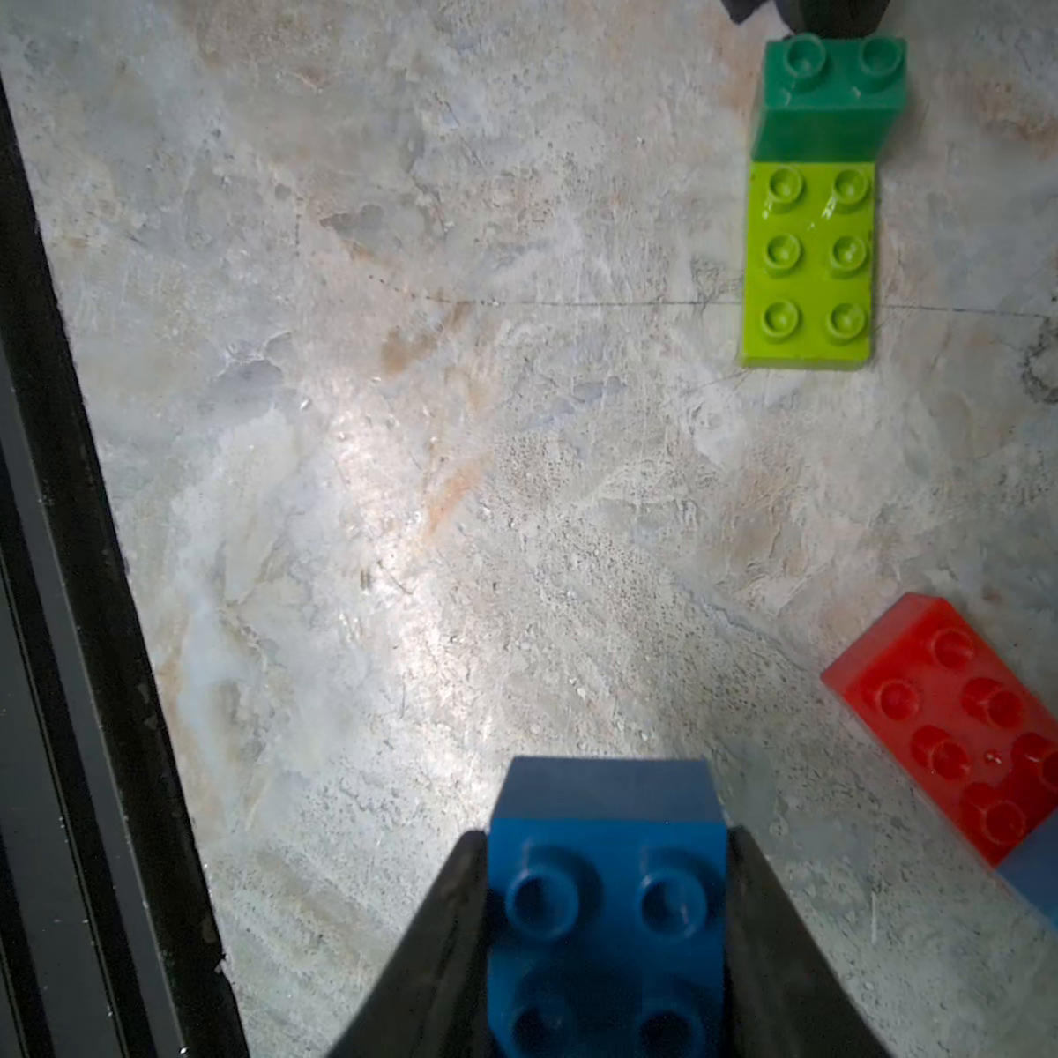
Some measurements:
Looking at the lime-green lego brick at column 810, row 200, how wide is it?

1.2 in

